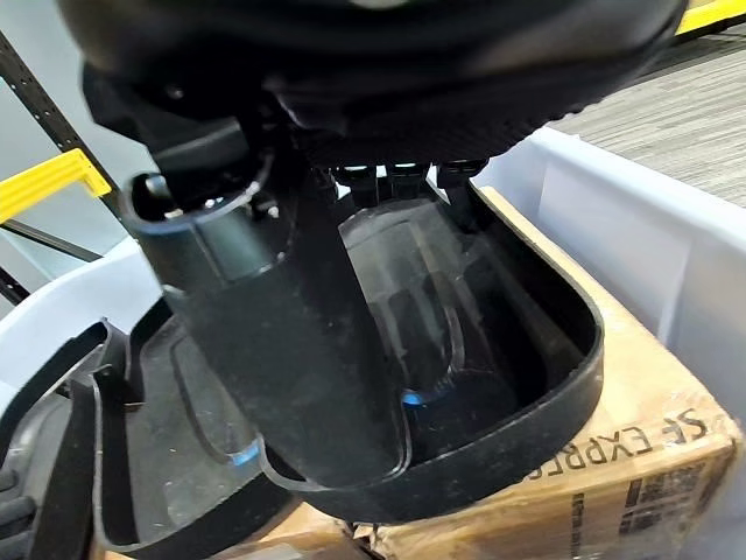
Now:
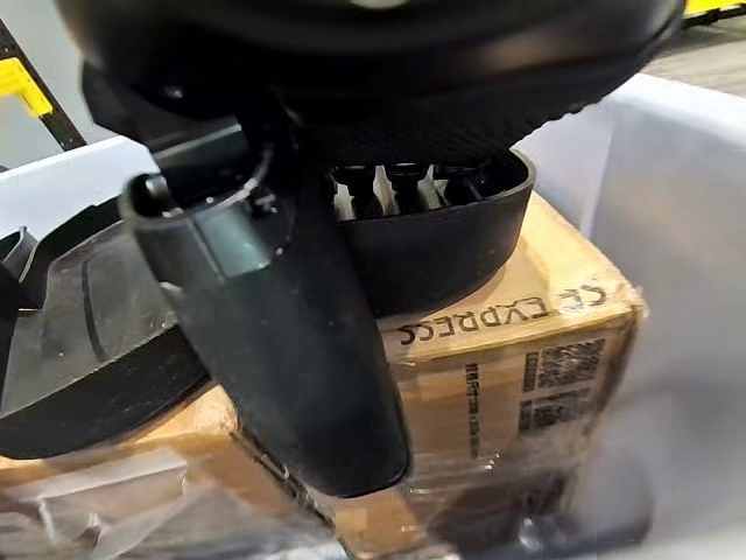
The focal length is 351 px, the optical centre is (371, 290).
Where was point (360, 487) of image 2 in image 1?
on the gripper
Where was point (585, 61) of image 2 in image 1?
on the gripper
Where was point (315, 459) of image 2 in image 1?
on the gripper
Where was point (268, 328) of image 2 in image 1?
on the gripper
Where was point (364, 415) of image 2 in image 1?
on the gripper
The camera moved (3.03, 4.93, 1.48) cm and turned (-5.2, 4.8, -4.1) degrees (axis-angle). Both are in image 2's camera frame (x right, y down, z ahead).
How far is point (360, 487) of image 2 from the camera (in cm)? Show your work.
Match in image 1: it moves with the camera, so can't triangulate
Depth ≈ 10.4 cm
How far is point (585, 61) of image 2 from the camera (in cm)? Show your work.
Match in image 1: it moves with the camera, so can't triangulate
Depth ≈ 4.4 cm
